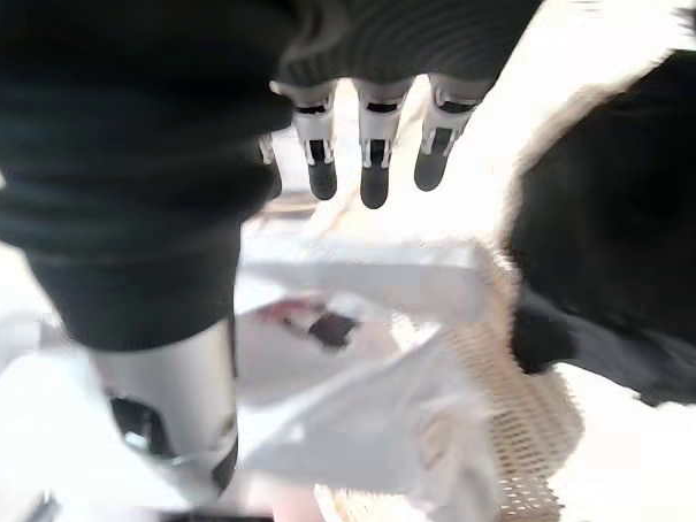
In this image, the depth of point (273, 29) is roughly 0.051 meters.
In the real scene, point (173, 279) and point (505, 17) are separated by 0.081 meters, point to point.
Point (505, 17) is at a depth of 0.076 meters.
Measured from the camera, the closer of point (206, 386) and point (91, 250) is point (91, 250).
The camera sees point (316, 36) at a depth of 0.065 meters.
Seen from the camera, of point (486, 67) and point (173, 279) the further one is point (486, 67).
